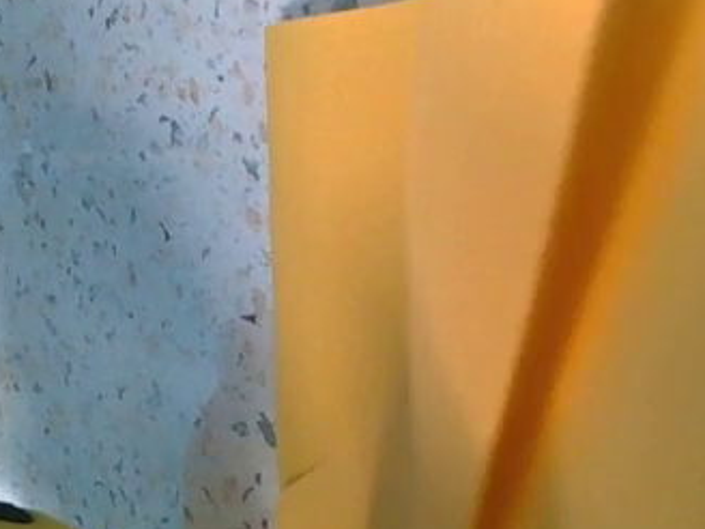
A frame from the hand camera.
### Calculate the distance from the surface at (140, 325) to the surface at (510, 235). Roughly is fine.
0.08 m.

### Depth estimate for the surface at (241, 452), please. Roughly is fine.
0.12 m.

### Please tell me the depth of the surface at (510, 235) as seen from the camera. Roughly is fine.
0.07 m.

### Camera-to-surface at (207, 188) range? Roughly is fine.
0.12 m.

